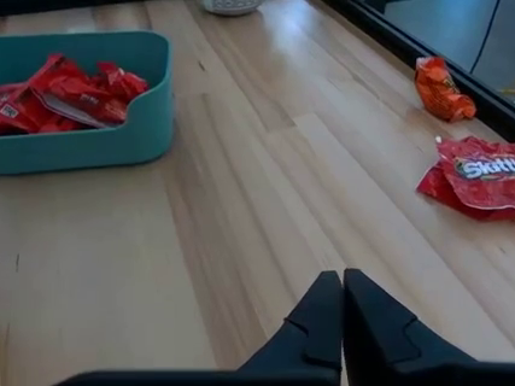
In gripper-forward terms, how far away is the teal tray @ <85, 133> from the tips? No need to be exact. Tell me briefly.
The gripper's remaining advance to be level with the teal tray @ <85, 133> is 16 cm.
